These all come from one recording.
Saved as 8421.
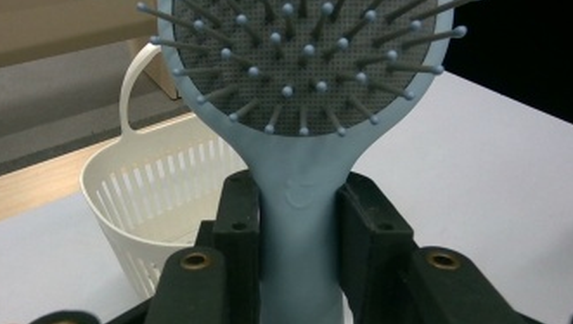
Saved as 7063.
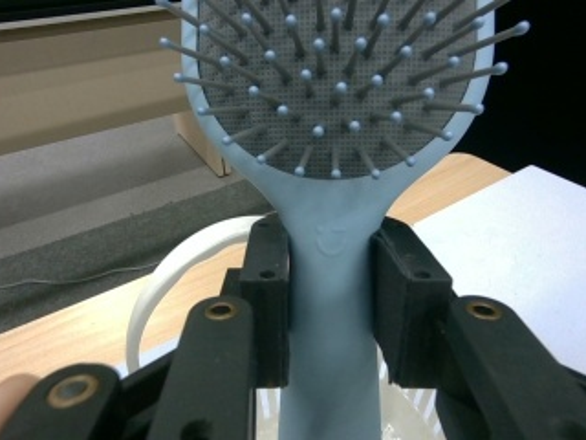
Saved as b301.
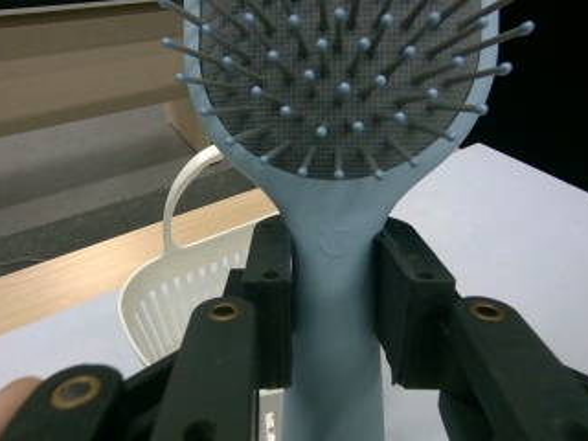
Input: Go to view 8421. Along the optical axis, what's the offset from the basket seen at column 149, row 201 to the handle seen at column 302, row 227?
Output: Roughly -17.6 cm.
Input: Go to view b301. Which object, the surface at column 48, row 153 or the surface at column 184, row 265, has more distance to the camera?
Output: The surface at column 48, row 153.
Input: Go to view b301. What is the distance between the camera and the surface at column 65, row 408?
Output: Roughly 5.4 cm.
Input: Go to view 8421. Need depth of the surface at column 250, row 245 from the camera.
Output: Roughly 7.5 cm.
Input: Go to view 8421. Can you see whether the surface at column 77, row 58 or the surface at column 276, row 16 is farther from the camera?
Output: The surface at column 77, row 58.
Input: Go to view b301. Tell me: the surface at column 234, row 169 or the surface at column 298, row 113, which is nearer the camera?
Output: The surface at column 298, row 113.
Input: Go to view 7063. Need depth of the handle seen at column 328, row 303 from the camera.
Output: Roughly 9.3 cm.
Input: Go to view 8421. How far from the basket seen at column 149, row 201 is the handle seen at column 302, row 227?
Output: Roughly 20.5 cm.
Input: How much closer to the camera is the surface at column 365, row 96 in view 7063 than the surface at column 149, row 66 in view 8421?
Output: 187.7 cm.
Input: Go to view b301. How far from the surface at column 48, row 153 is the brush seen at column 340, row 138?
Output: Roughly 220.1 cm.
